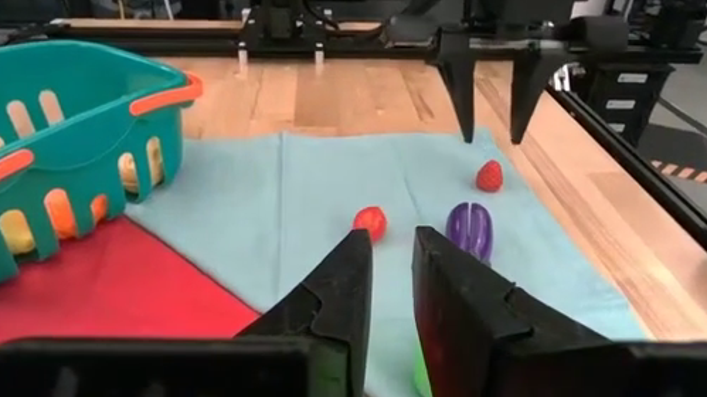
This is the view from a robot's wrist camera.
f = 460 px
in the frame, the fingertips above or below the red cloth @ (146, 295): above
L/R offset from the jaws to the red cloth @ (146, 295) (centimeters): left by 14
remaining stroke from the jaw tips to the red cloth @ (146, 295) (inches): 6
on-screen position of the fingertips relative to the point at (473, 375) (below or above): above
